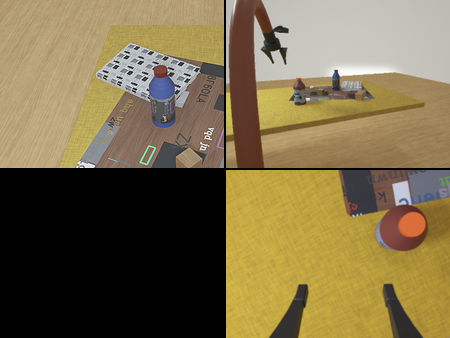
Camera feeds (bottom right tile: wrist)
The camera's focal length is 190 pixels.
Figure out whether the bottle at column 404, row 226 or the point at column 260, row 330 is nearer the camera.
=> Comparing the point at column 260, row 330 and the bottle at column 404, row 226, the smaller distance from the camera belongs to the bottle at column 404, row 226.
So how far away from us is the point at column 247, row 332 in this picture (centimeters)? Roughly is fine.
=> Relative to the camera, the point at column 247, row 332 sits at a depth of 43 centimeters.
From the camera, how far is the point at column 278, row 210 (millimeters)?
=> The point at column 278, row 210 is at a depth of 414 millimeters.
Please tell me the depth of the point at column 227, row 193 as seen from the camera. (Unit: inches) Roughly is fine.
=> From the viewpoint of this photo, the point at column 227, row 193 is 17 inches away.
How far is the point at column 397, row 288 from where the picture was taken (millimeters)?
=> The camera is separated from the point at column 397, row 288 by 394 millimeters.
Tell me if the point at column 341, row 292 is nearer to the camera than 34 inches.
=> yes
